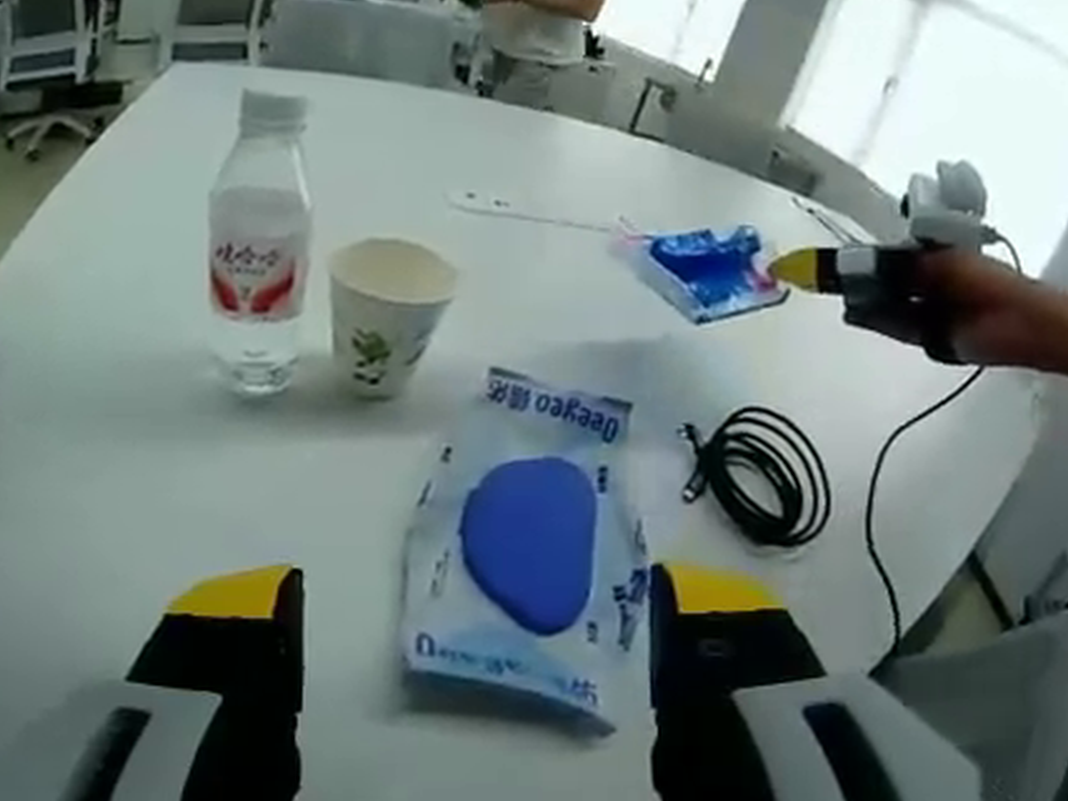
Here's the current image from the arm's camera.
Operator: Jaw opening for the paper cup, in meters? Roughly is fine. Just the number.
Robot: 0.06
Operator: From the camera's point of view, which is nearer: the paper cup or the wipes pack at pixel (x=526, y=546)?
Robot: wipes pack
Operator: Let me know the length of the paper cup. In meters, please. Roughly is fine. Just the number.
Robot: 0.09
